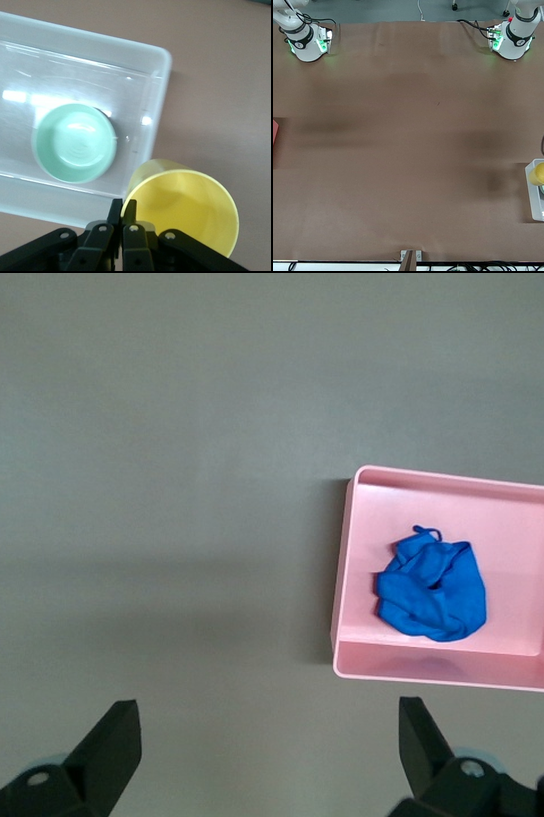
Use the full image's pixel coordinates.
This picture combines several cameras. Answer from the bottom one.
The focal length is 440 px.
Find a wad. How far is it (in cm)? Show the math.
Pixel: (432, 592)
Opposite edges: (386, 567), (486, 609)
Size in pixels = sqrt((486 - 386)^2 + (609 - 567)^2) = 108 px
True size ≈ 14.5 cm
Depth = focal length * true size / size in pixels = 440 * 14.5 / 108 = 59.1 cm
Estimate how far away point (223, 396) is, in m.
0.556
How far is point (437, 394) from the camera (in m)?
0.570
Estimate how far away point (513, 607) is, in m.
0.609
